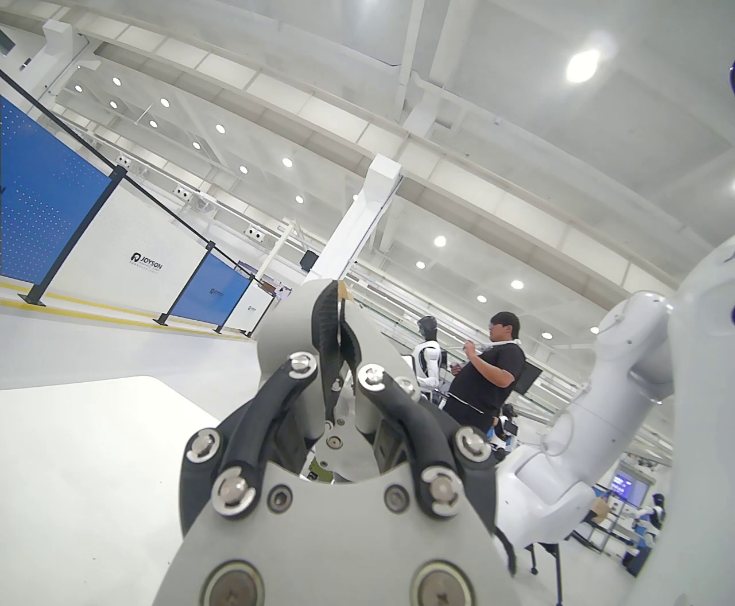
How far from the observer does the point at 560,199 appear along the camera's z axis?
478.5cm

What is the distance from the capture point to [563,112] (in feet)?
11.774

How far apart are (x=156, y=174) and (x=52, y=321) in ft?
21.896

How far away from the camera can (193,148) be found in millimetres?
6957

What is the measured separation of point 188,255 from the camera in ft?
10.695

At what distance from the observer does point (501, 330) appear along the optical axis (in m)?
1.911

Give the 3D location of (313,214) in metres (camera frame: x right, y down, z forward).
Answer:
(-0.917, -2.418, 7.250)

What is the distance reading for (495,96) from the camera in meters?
3.822

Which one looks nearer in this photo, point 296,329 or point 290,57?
point 296,329

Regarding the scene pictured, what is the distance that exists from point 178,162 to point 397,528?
360.78 inches

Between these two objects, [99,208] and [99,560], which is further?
[99,208]

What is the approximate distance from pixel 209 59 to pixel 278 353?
7824 millimetres

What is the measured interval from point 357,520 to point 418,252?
707.5 cm

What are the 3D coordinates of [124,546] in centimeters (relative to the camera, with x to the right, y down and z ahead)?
(-24.6, 26.4, 27.2)

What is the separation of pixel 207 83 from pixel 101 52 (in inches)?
115.25

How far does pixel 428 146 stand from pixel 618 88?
2.669m

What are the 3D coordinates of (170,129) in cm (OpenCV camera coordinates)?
(-453.6, -453.8, 673.1)

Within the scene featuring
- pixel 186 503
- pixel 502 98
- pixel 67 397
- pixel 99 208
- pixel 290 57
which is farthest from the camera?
pixel 290 57

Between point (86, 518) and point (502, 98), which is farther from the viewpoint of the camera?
point (502, 98)

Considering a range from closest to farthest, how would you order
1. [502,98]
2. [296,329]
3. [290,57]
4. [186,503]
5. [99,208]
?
[186,503], [296,329], [99,208], [502,98], [290,57]

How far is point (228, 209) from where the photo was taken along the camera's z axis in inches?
273.91

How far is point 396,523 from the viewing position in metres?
0.064

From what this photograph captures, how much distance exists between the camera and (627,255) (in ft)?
14.950
